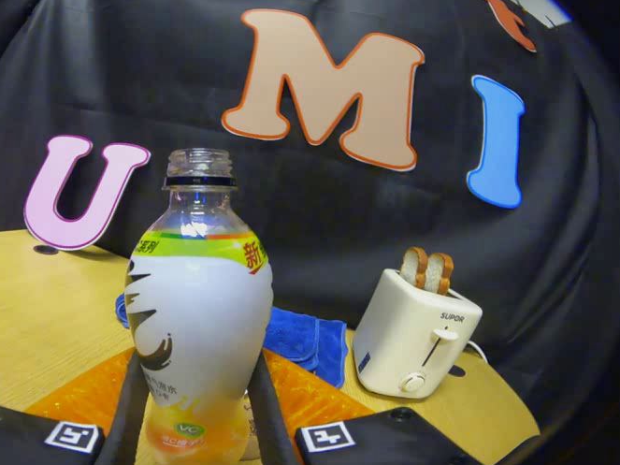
Of the pair the spot at pixel (75, 169) and the spot at pixel (8, 348), the one farther out is the spot at pixel (75, 169).
Of the pair the spot at pixel (381, 350) and the spot at pixel (349, 248), the one farther out is the spot at pixel (349, 248).
Of the pair the spot at pixel (209, 39) and the spot at pixel (70, 276), the one farther out is the spot at pixel (209, 39).
The spot at pixel (151, 134) sits 51.7 cm from the camera.
The 3D distance between the spot at pixel (75, 169) and the spot at pixel (8, 348) comes to 53.8 cm.
